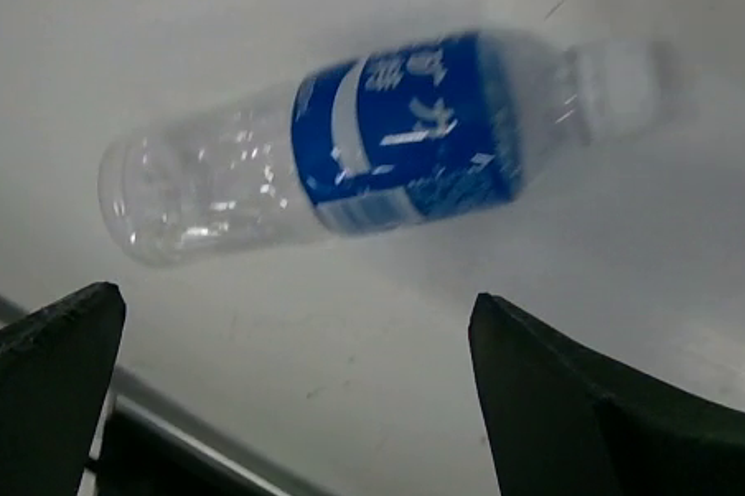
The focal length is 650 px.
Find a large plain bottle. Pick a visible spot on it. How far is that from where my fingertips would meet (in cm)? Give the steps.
Where the fingertips would meet: pixel (292, 301), depth ~ 14.9 cm
Large plain bottle: pixel (431, 131), depth ~ 20.0 cm
Ahead = object depth - fingertip depth = 20.0 - 14.9 = 5.1 cm
Right of the fingertips ~ 4.1 cm
Down from the fingertips ~ -4.7 cm
Distance = sqrt(ahead**2 + right**2 + down**2) = sqrt(5.1**2 + 4.1**2 + (-4.7)**2) = 8.1 cm
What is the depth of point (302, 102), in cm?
22.5
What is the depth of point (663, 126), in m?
0.23
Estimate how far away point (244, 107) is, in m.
0.29
